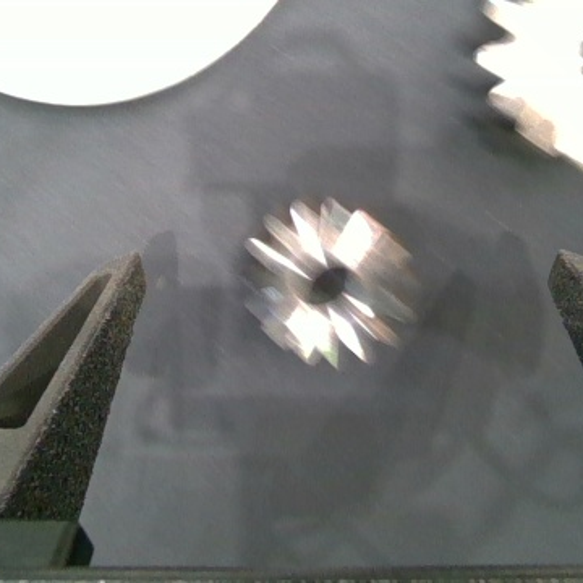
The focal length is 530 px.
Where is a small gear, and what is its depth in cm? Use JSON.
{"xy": [332, 277], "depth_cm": 13.9}
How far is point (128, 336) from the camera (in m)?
0.11
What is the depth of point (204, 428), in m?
0.18
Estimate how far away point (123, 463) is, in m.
0.18
